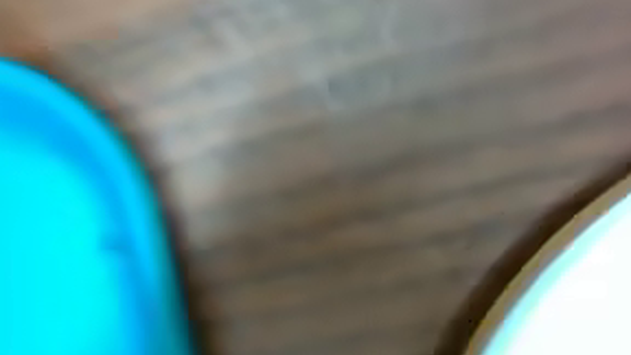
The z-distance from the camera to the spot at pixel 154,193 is 6.6 inches.
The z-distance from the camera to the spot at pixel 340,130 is 6.7 inches.
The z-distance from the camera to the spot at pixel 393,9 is 6.7 inches.
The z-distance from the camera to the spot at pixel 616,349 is 6.4 inches.
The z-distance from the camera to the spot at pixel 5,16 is 6.6 inches.
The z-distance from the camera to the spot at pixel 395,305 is 6.7 inches.
